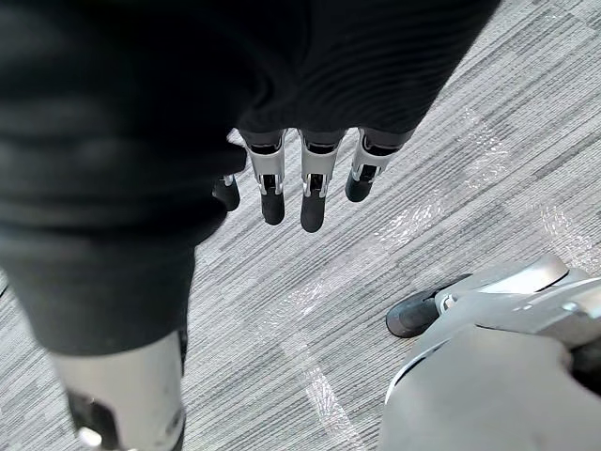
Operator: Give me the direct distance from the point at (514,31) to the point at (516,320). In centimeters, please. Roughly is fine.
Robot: It comes to 64 cm.
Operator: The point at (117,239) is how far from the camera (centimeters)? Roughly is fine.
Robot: I'd estimate 5 cm.
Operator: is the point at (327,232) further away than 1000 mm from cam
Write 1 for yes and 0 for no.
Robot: 0
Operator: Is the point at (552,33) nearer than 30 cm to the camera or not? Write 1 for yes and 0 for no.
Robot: 0
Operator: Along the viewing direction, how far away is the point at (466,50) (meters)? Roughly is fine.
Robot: Looks like 0.06 m.
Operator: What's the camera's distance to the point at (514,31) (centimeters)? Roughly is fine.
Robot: About 53 cm.
